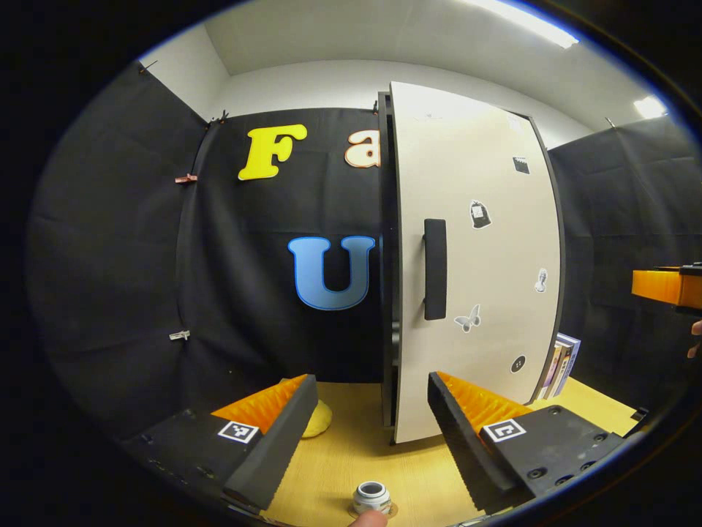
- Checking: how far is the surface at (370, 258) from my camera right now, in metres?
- Around 0.844m
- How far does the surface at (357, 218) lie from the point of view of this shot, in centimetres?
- Around 86.3cm
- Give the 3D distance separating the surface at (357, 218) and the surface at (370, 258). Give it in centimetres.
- Around 18.0cm
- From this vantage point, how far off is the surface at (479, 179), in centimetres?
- Around 29.6cm
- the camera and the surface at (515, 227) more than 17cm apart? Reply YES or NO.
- YES
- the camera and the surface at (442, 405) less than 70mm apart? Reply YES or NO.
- NO
